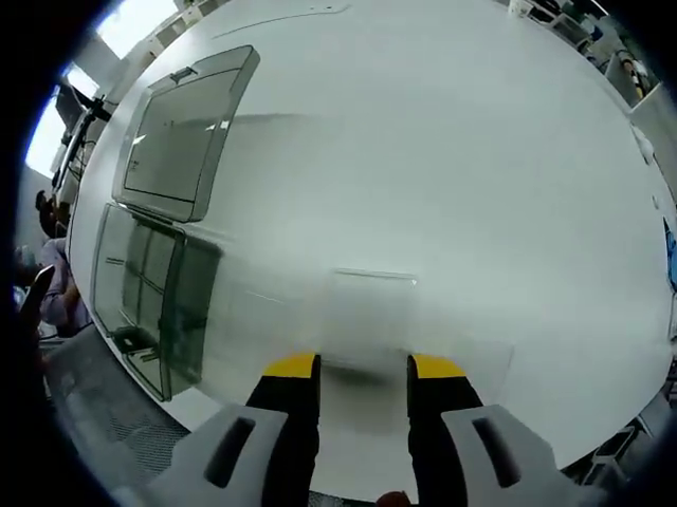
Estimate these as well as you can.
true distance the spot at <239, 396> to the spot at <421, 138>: 23.1 cm.
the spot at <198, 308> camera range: 11.8 cm.
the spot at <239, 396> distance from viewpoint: 12.3 cm.
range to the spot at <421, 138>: 14.0 cm.
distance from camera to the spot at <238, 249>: 13.7 cm.
